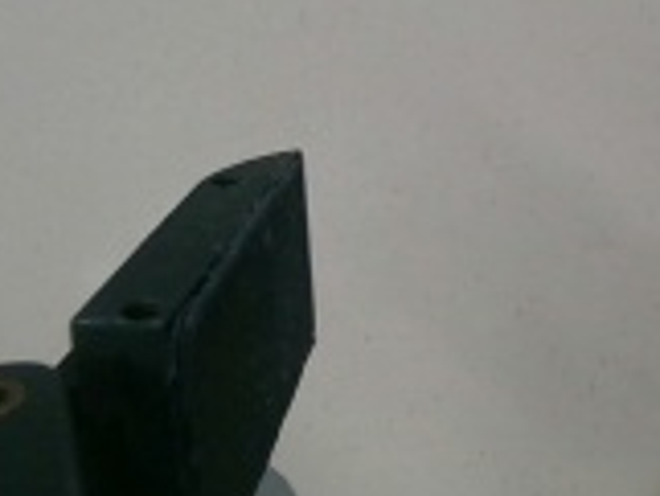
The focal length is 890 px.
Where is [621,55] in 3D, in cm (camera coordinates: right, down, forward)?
(6.3, -4.2, 18.4)

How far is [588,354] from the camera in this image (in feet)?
0.527

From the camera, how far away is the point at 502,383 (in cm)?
16.3

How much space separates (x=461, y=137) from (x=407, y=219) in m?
0.021

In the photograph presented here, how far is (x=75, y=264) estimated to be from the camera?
195mm

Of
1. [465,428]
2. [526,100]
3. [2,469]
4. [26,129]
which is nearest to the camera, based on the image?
[2,469]

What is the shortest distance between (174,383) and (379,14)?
0.148 meters

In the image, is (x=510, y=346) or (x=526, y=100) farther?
(x=526, y=100)

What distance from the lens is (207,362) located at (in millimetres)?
77

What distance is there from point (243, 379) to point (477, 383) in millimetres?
87

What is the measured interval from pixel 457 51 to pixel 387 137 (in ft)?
0.086

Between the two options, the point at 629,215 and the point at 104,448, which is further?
the point at 629,215

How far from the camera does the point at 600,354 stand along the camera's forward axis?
160mm

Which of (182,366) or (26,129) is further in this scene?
(26,129)

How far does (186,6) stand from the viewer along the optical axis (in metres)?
0.218

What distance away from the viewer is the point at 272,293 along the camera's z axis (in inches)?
3.62

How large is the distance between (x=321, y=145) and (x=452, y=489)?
76 millimetres

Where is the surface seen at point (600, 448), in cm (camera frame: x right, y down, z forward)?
(4.7, 3.5, 15.4)

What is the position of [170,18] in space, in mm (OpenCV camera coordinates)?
(-37, -55, 218)

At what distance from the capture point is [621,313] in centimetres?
16.2

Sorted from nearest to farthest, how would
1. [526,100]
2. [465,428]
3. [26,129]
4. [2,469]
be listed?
[2,469]
[465,428]
[526,100]
[26,129]

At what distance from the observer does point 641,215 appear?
0.553 feet

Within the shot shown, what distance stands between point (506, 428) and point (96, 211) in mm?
97
